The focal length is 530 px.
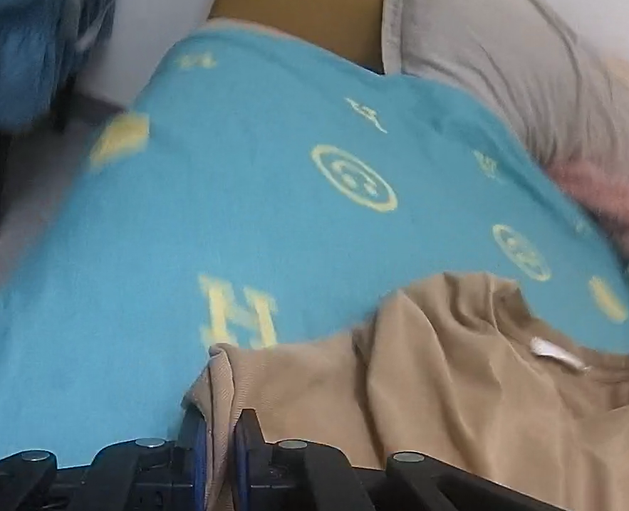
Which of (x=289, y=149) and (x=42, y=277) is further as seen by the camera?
(x=289, y=149)

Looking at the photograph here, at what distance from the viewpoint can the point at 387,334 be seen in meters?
0.247

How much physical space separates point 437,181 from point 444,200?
3.4 centimetres

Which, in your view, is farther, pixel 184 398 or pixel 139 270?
pixel 139 270

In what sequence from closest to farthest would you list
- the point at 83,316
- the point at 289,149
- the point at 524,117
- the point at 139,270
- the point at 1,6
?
the point at 83,316, the point at 139,270, the point at 289,149, the point at 1,6, the point at 524,117

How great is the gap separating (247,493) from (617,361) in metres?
0.388

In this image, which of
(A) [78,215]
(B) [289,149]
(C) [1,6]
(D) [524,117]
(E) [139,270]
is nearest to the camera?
(E) [139,270]

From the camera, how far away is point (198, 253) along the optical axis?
0.272 meters

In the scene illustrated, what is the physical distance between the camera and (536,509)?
76 mm

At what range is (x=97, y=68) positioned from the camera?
95.0 centimetres

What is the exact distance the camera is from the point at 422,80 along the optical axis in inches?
27.34

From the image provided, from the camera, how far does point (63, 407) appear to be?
0.579 ft

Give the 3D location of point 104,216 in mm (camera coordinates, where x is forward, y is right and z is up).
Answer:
(279, -116, 23)

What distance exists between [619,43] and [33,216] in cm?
120.2

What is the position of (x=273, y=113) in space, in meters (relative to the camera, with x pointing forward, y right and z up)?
(0.453, -0.033, 0.124)

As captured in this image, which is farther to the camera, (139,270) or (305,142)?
(305,142)

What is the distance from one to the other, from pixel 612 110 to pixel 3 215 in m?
1.069

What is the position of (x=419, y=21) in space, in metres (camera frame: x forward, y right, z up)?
(0.731, 0.167, 0.347)

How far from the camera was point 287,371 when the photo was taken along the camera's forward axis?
20.7cm

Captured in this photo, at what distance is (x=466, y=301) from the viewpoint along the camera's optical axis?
30.7 centimetres

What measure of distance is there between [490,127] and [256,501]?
2.272 feet

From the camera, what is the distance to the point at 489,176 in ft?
2.069

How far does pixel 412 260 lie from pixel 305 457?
0.911ft
